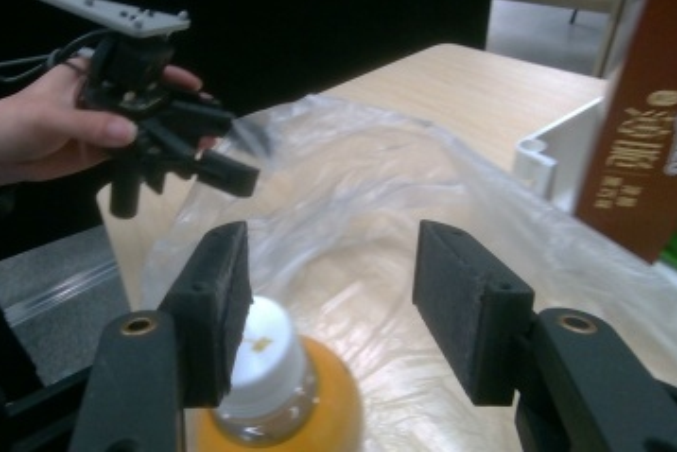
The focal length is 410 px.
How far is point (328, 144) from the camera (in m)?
0.295
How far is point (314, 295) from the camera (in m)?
0.332
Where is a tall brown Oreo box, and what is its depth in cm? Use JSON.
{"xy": [640, 174], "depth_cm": 24.3}
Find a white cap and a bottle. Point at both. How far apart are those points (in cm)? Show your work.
White cap: pixel (271, 358), depth ≈ 10.5 cm
Bottle: pixel (290, 409), depth ≈ 11.4 cm
Gap across the image ≈ 1.8 cm
Depth gap = 11.4 - 10.5 = 0.9 cm
Straight-line distance = sqrt(gap across the image^2 + depth gap^2) = sqrt(1.8^2 + 0.9^2) = 2.0 cm
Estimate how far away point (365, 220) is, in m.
0.349
